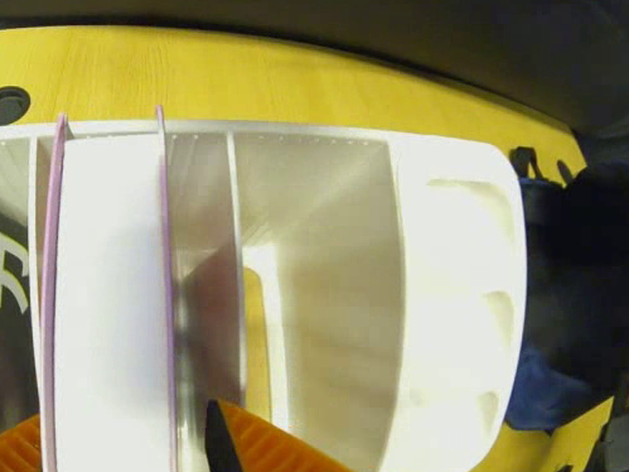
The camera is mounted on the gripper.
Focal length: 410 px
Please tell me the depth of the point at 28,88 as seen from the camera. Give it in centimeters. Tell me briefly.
It's roughly 29.0 cm from the lens.

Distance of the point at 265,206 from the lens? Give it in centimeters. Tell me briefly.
27.6 cm or so.

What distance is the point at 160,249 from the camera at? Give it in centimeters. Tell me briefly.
That's 11.1 cm.

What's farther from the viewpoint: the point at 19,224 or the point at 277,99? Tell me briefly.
The farther one is the point at 277,99.

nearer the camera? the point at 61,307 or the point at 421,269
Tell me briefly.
The point at 61,307 is the nearer one.

